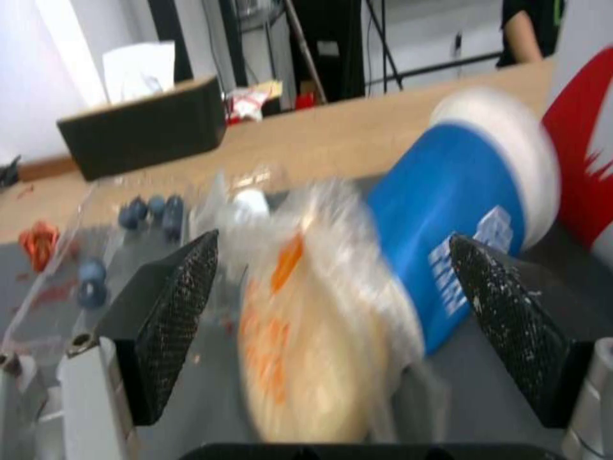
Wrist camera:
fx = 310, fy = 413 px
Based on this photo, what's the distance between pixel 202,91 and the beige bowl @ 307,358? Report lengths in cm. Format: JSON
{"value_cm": 42}
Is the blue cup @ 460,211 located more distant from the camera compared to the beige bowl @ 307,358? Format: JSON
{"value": true}
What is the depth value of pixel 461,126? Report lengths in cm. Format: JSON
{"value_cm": 19}
